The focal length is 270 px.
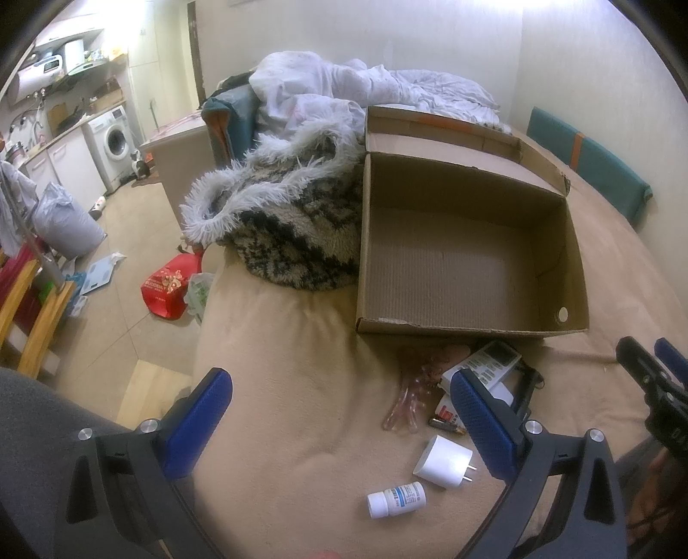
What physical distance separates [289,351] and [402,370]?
125 millimetres

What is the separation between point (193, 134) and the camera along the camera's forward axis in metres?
0.60

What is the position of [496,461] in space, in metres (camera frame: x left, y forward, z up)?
(-0.049, 0.060, -0.053)

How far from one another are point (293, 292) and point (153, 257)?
3.827 ft

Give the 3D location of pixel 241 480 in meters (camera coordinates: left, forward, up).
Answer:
(0.094, 0.192, -0.179)

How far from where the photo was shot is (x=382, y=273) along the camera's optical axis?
1.091ft

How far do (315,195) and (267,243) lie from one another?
8.8 cm

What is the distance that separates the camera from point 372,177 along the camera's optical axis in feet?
0.97

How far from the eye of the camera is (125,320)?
0.83 metres

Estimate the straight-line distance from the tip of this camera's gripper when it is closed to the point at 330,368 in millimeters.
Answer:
150

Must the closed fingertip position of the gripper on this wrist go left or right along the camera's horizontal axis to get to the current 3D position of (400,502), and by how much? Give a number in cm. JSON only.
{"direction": "right", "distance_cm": 4.7}

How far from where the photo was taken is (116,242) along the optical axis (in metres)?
1.19

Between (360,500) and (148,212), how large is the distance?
192.1cm

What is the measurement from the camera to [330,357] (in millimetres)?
282

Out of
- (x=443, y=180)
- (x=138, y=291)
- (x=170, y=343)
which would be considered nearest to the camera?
(x=443, y=180)

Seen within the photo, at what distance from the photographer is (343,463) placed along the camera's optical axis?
209mm

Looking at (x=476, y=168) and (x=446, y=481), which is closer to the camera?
(x=446, y=481)

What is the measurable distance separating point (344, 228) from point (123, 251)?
58.80 inches

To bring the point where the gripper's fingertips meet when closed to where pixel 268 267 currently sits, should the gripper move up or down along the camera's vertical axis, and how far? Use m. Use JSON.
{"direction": "up", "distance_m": 0.068}

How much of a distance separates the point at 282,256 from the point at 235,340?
12.3 centimetres

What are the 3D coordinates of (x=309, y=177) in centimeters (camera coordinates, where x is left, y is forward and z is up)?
(4.1, 32.2, 15.0)

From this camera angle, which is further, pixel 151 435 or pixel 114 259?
pixel 114 259

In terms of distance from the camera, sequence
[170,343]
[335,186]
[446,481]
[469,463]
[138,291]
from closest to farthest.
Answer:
1. [446,481]
2. [469,463]
3. [335,186]
4. [170,343]
5. [138,291]

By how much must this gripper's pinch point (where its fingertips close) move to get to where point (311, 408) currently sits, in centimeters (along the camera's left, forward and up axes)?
(2.8, 11.5, -8.1)

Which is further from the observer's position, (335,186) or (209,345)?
(335,186)

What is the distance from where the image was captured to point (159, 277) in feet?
2.82

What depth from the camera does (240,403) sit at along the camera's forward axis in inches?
9.64
